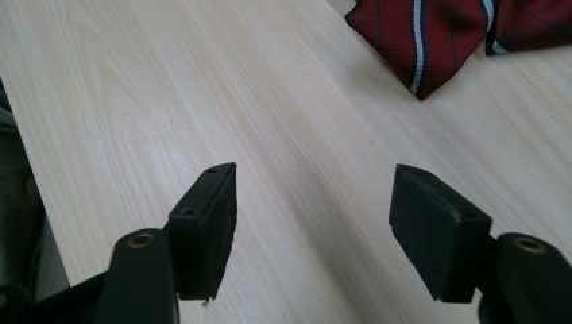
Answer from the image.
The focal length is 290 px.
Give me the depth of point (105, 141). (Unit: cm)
Approximately 18 cm.
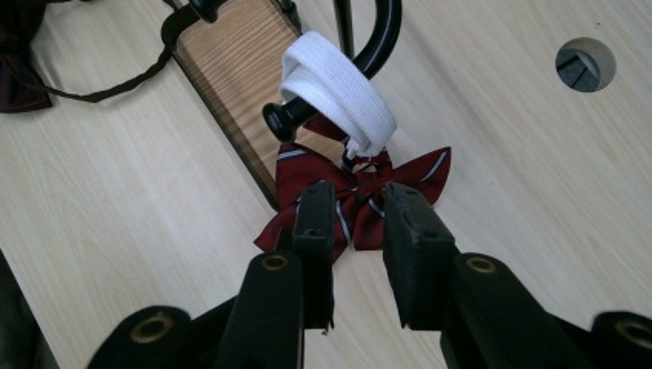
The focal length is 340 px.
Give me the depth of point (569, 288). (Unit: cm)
Approximately 27 cm.
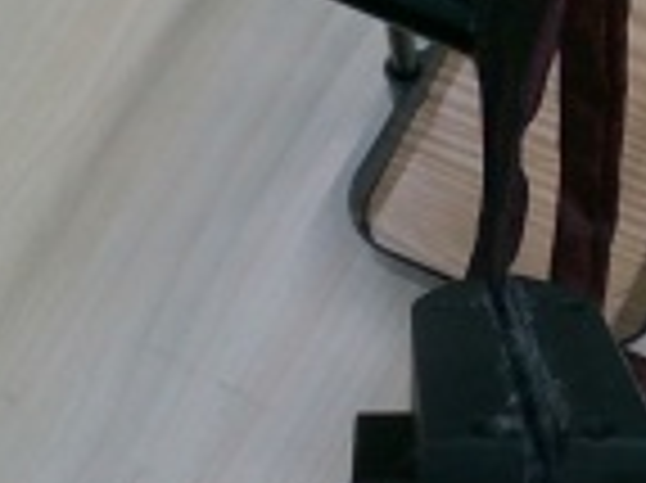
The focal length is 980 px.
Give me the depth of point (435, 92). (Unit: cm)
Approximately 32 cm.
